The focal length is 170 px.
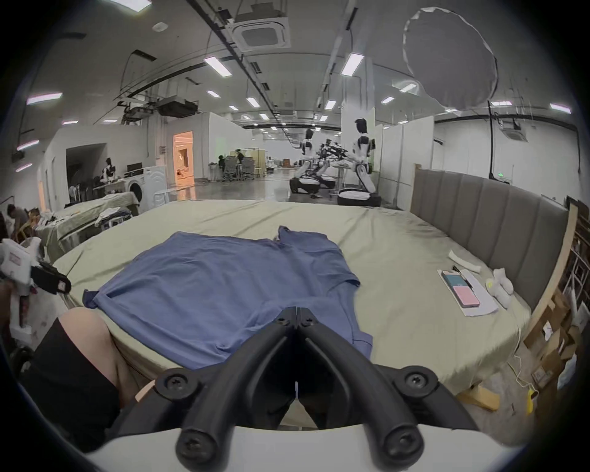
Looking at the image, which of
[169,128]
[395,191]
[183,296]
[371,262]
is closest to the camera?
[183,296]

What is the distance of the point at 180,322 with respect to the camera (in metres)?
0.248

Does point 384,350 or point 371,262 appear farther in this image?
point 371,262

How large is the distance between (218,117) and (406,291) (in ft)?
29.058

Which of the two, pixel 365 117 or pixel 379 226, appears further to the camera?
pixel 365 117

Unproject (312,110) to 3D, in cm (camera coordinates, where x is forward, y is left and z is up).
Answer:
(714.7, -84.8, 619.5)

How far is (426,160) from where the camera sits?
209.3 centimetres

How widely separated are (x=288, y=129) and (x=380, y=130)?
5142 millimetres

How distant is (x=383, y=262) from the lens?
0.496m

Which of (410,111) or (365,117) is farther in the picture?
(410,111)

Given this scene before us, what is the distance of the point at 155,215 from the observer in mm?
895

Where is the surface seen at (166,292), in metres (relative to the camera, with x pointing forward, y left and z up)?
(0.309, 0.287, -0.126)

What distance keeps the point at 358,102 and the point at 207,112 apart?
5998mm

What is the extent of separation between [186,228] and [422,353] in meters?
0.886

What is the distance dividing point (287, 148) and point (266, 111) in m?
2.302

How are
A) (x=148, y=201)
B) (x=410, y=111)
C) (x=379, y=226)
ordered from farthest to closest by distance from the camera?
(x=410, y=111) → (x=148, y=201) → (x=379, y=226)

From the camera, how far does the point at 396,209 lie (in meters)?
3.256

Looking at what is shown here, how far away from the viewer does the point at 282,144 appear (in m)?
7.609

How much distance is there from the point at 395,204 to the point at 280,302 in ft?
12.311

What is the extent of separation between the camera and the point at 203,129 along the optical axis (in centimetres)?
586.9

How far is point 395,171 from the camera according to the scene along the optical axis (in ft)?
10.584

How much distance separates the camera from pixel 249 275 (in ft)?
1.365

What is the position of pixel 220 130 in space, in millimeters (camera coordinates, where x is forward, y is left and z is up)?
(6702, 3435, 4906)
